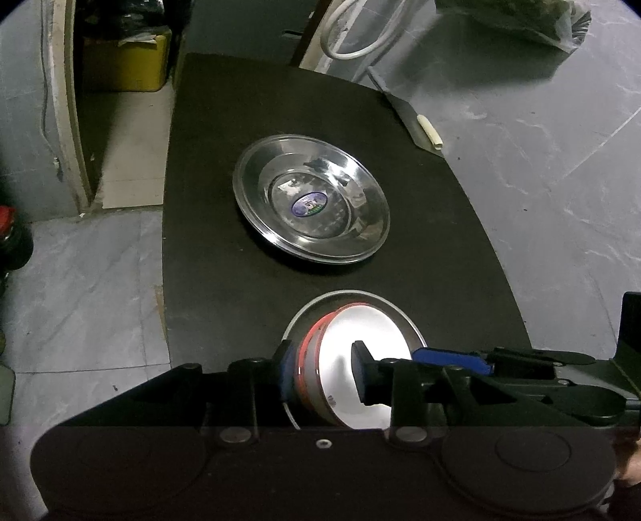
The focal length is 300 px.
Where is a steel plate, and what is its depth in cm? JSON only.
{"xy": [311, 204], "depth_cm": 31.4}
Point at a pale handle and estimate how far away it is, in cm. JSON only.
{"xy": [430, 132], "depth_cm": 53.1}
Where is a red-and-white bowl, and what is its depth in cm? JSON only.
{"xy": [339, 347], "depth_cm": 18.0}
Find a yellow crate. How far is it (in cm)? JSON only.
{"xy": [124, 64], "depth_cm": 99.9}
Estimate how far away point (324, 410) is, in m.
0.17
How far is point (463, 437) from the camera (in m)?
0.05
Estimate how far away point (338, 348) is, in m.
0.18
